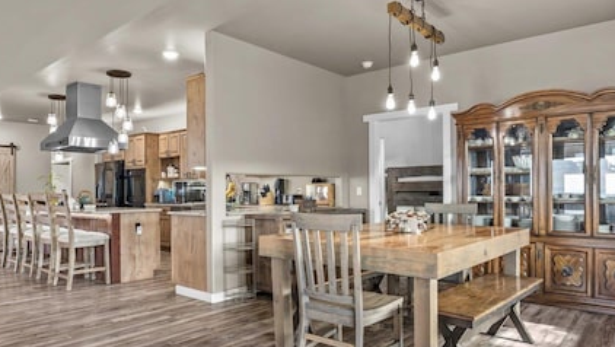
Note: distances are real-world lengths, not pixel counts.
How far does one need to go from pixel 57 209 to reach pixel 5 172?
4836mm

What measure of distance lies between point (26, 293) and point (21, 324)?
1259 mm

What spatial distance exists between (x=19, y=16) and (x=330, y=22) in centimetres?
279

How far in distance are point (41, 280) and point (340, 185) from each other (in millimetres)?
3959

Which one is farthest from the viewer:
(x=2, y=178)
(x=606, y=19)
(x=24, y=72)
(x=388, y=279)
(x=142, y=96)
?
(x=2, y=178)

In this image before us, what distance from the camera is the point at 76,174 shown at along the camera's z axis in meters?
10.7

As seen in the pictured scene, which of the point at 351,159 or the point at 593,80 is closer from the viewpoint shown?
the point at 593,80

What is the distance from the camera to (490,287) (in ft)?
10.4

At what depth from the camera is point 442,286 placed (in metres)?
4.42

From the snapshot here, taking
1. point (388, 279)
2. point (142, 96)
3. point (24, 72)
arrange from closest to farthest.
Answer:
point (388, 279) → point (24, 72) → point (142, 96)

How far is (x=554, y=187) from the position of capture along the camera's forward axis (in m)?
4.54

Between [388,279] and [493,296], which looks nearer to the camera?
[493,296]

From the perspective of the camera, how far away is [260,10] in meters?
4.02

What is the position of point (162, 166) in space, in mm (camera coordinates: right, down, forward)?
(-2911, -128, 9090)

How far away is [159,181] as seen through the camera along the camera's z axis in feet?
29.6

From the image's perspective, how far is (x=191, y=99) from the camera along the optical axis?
489cm

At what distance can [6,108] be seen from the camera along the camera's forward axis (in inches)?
311

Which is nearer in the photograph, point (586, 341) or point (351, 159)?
point (586, 341)

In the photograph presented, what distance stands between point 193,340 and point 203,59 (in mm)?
3211

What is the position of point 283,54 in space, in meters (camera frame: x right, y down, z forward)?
(-0.28, -1.35, 5.29)

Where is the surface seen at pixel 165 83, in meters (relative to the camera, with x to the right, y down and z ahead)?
(-2.02, -1.26, 6.47)

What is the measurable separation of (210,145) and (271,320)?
177 centimetres

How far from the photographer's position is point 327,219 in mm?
2530
